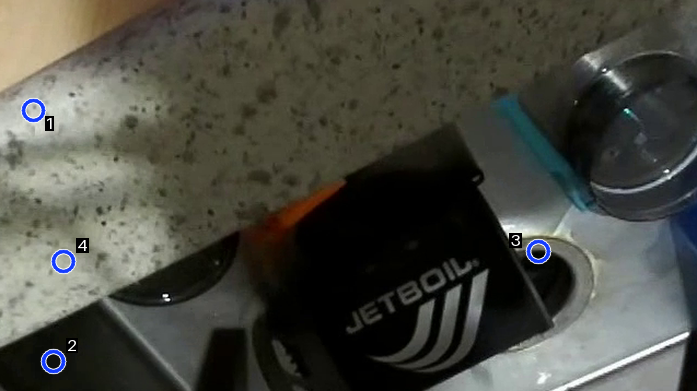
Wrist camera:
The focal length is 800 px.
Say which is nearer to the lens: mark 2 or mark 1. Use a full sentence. When mark 2 and mark 1 are compared by distance to the camera, the closer is mark 1.
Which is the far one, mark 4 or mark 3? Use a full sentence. Between mark 4 and mark 3, the object deeper in the scene is mark 3.
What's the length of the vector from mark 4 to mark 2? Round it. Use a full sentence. The direct distance between mark 4 and mark 2 works out to 14 centimeters.
